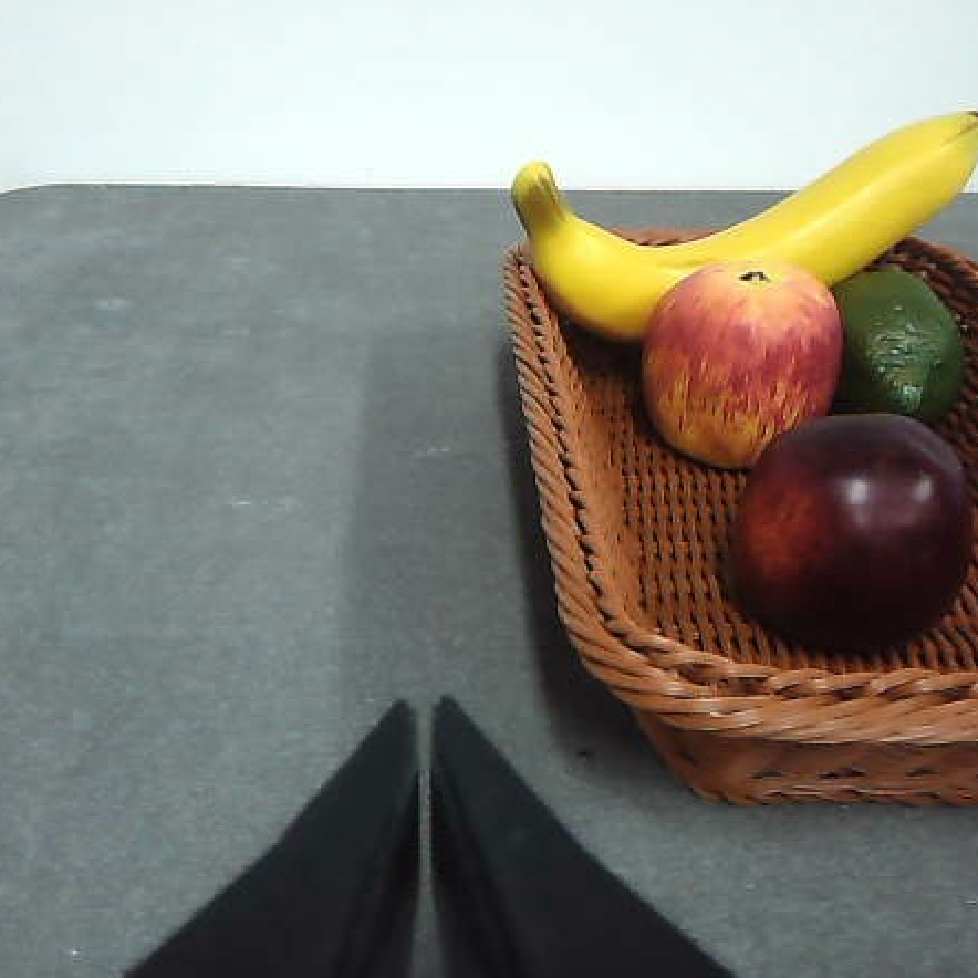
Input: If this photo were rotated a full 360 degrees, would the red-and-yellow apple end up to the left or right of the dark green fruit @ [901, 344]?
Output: left
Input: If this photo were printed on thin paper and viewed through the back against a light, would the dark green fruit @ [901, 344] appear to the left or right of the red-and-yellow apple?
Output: left
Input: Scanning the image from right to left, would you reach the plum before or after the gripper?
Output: before
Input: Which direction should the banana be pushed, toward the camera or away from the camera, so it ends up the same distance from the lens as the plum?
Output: toward the camera
